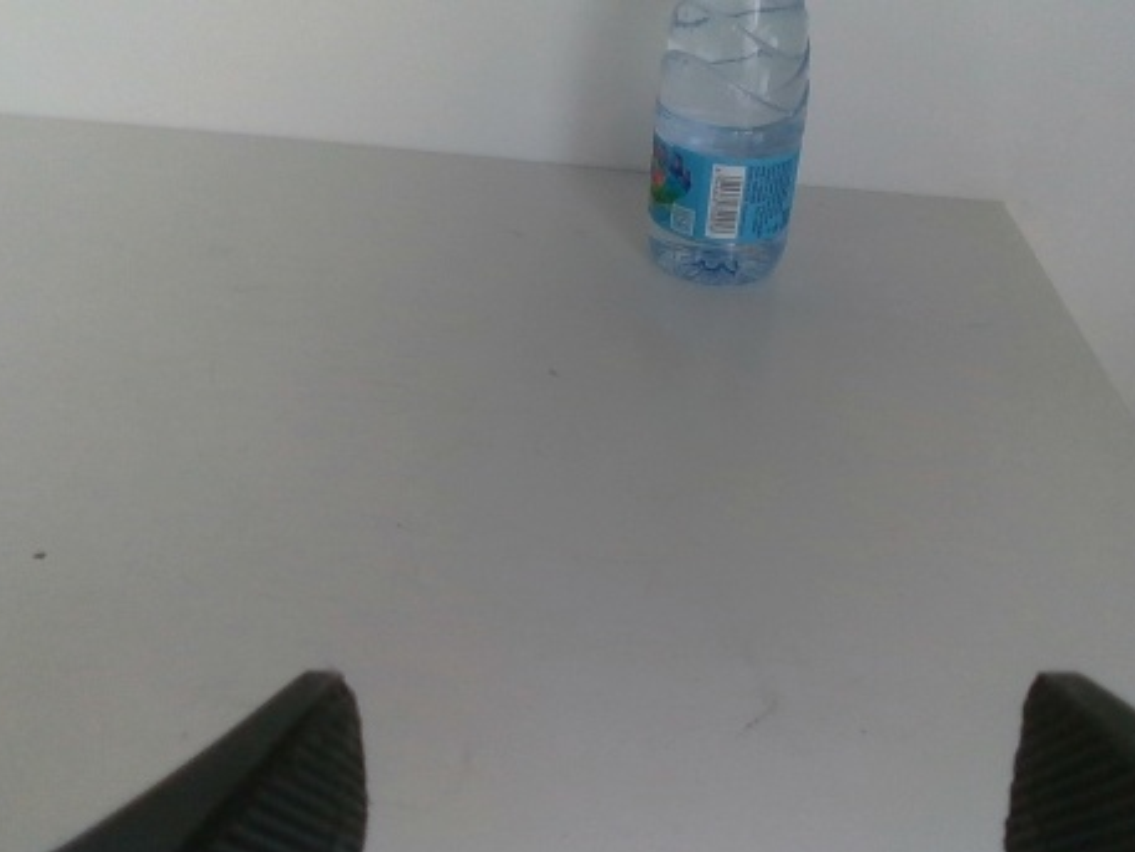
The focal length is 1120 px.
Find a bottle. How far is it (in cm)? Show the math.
Position in the image: (731, 95)
Opposite edges: (657, 134), (798, 146)
Size in pixels = √((798 − 657)² + (146 − 134)²) = 142 px
Actual size ≈ 6.2 cm
Distance = focal length × actual size ÷ size in pixels = 1120 × 6.2 ÷ 142 = 48.9 cm
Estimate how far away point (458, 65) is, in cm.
60.3
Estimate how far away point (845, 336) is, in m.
0.50
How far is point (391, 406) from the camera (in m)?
0.43
